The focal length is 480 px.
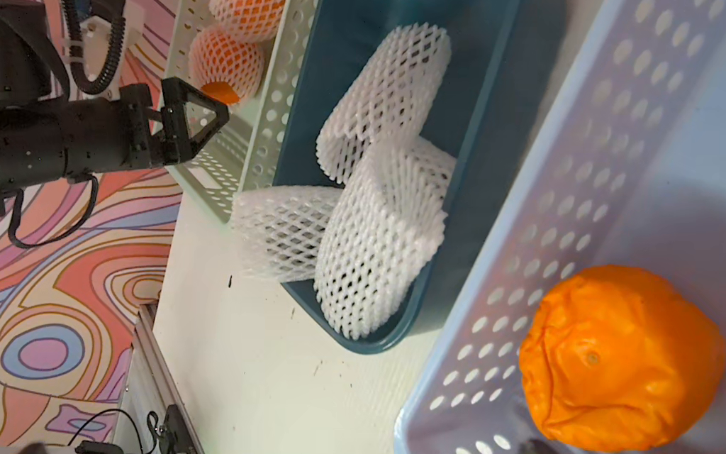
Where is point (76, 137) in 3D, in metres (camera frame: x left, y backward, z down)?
(0.230, -0.347, -0.066)

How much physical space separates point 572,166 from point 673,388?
3.22 inches

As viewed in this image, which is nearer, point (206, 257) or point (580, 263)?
point (580, 263)

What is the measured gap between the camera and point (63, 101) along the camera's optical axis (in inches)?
13.44

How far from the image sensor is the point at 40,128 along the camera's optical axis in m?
0.324

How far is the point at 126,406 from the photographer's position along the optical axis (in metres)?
0.785

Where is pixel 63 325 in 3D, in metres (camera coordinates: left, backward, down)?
(0.491, -0.720, 0.150)

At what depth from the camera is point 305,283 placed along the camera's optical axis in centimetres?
35.0

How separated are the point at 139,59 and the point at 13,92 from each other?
382 millimetres

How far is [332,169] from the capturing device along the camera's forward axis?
0.322 meters

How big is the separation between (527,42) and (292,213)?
17.2 centimetres

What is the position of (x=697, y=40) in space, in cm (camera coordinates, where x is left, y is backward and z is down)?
(-13.3, -21.4, -7.2)

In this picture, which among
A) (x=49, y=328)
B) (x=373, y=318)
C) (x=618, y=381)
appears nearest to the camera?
(x=618, y=381)

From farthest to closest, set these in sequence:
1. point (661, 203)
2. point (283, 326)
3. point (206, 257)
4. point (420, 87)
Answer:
point (206, 257), point (283, 326), point (420, 87), point (661, 203)

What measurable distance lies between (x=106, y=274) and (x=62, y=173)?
44.1 cm

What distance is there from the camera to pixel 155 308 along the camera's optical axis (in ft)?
2.590

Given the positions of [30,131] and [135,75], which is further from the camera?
[135,75]

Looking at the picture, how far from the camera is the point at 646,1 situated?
186mm

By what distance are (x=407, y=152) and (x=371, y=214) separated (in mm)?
52

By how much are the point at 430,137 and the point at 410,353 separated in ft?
0.469

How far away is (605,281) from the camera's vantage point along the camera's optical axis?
20.8 cm

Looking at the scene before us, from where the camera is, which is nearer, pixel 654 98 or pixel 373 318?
pixel 654 98

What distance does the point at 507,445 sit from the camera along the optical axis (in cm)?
26.9
